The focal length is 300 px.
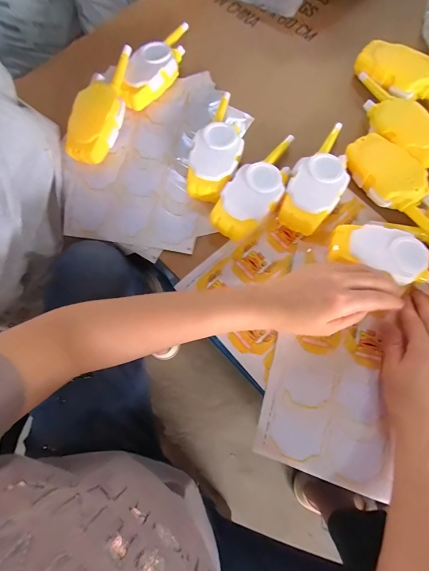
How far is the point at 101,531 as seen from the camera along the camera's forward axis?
6.73 inches

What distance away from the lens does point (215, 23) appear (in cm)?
48.7

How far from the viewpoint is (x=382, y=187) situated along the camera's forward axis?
0.363m

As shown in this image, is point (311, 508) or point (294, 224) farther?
point (311, 508)

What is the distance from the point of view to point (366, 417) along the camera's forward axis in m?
0.319

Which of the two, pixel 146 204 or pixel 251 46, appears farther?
pixel 251 46

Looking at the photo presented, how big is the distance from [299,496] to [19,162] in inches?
31.74

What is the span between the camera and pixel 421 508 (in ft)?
0.829

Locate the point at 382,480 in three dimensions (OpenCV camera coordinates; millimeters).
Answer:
(171, 198, 299)

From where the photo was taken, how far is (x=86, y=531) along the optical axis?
6.54 inches

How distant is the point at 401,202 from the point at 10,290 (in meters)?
0.489

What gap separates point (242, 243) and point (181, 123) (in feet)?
0.684

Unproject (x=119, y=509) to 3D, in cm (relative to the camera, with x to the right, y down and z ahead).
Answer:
(-6.4, 15.1, 19.9)

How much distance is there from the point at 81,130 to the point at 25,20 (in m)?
0.677

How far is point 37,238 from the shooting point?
40.9cm

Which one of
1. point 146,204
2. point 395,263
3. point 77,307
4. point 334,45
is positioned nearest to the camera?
point 77,307

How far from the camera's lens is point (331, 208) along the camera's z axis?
358 millimetres

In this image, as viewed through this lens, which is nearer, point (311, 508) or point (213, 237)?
point (213, 237)

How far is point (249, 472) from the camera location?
68.1cm

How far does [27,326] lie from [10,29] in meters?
0.880

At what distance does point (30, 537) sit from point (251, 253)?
31.4 cm

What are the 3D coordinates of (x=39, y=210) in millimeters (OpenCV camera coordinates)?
(-236, -101, 398)

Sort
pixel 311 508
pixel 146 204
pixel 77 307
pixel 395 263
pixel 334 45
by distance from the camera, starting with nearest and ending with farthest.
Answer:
pixel 77 307 < pixel 395 263 < pixel 146 204 < pixel 334 45 < pixel 311 508
